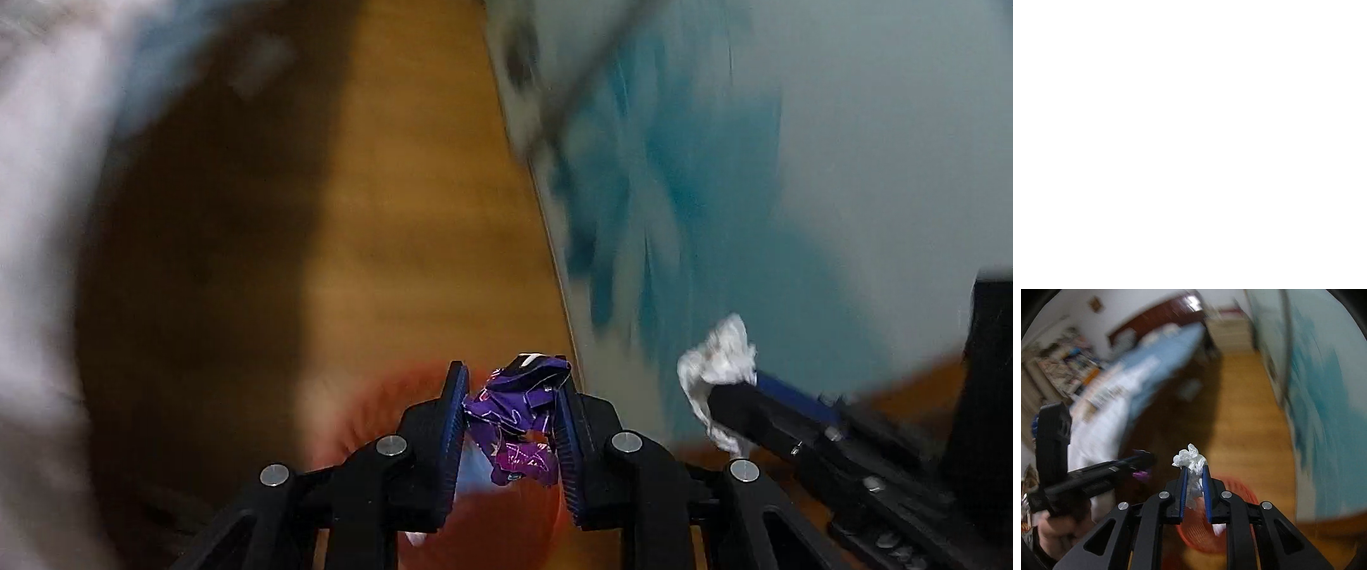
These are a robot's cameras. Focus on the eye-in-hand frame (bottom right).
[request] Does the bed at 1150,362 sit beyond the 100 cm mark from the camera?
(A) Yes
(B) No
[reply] B
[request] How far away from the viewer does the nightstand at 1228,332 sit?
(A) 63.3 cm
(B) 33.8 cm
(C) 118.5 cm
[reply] C
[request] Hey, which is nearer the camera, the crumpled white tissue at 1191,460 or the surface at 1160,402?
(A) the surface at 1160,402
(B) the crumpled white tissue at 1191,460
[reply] B
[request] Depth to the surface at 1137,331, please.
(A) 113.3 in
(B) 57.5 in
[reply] B
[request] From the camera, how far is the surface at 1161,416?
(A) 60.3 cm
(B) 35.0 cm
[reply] A
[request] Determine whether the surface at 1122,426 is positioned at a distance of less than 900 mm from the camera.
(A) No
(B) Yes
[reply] B
